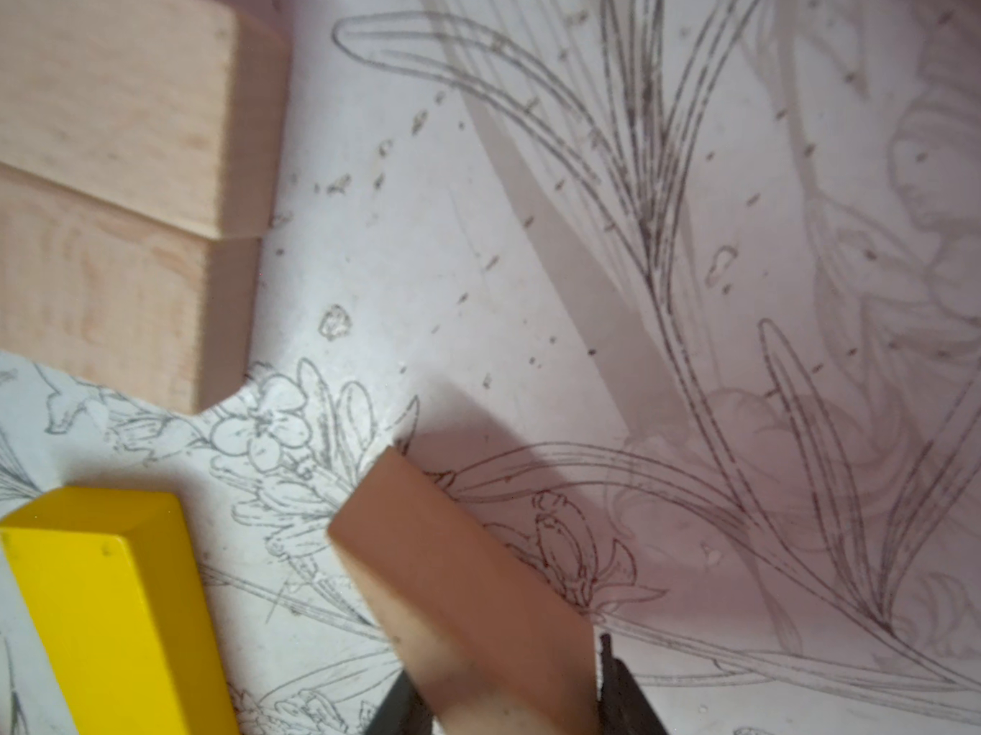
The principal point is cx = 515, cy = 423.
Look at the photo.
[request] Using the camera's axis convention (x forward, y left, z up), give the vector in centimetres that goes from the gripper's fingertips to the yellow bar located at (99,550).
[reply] 0.1, 8.3, 2.5
